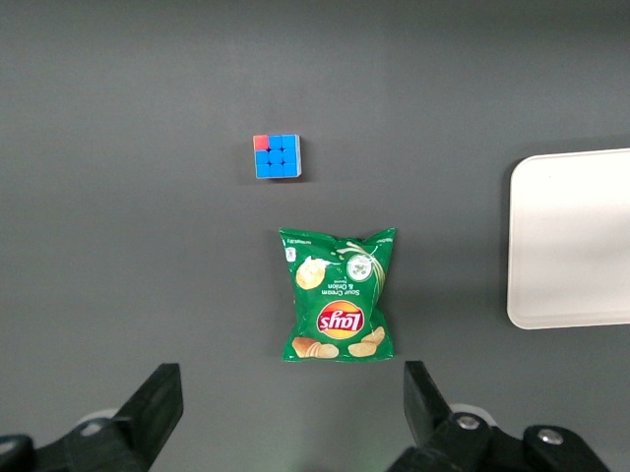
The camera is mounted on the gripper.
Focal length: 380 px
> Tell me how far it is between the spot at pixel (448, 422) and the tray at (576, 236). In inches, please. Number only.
22.6
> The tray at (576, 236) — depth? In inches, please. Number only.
21.8
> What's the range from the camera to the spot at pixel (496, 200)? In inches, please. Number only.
21.5
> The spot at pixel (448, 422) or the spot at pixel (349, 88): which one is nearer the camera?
spot at pixel (448, 422)
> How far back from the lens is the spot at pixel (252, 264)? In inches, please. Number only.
22.7
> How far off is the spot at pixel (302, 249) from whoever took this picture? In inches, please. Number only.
20.8
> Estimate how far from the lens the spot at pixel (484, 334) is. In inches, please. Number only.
23.4
